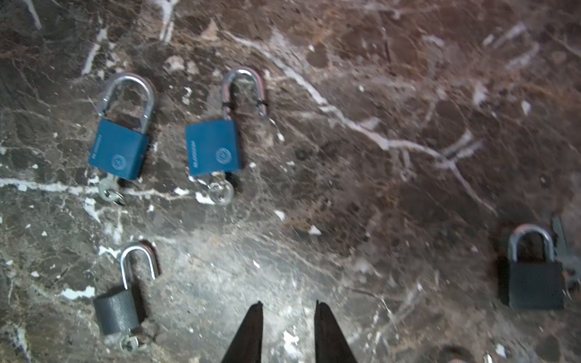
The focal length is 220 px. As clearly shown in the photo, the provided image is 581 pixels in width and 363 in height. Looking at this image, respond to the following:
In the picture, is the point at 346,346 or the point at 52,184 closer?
the point at 346,346

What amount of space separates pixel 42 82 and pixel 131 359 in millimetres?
228

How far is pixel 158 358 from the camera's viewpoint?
17.1 cm

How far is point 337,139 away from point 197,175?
11.0cm

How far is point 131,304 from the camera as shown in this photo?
0.16 meters

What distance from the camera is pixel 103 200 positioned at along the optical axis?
178 millimetres

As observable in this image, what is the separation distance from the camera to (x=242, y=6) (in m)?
0.17

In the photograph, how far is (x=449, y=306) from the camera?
0.509 feet

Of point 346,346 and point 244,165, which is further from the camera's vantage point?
point 244,165

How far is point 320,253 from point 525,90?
0.17 metres

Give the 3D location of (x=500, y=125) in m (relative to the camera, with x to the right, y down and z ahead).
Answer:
(0.144, -0.036, 0.155)

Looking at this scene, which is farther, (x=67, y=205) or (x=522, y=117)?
(x=67, y=205)

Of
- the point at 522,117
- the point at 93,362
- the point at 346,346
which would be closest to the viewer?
the point at 346,346

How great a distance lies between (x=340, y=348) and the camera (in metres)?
0.07

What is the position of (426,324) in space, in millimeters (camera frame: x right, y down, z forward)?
(97, 96, 156)

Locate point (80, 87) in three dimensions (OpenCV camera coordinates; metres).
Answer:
(-0.173, -0.072, 0.181)

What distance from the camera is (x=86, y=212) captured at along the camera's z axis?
0.587 feet

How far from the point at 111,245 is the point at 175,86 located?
13.1 cm

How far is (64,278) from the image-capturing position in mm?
179

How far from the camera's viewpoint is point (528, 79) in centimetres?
15.4

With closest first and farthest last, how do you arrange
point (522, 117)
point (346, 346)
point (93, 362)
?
1. point (346, 346)
2. point (522, 117)
3. point (93, 362)

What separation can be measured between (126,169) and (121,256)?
6.4 cm

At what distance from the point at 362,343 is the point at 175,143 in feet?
0.66
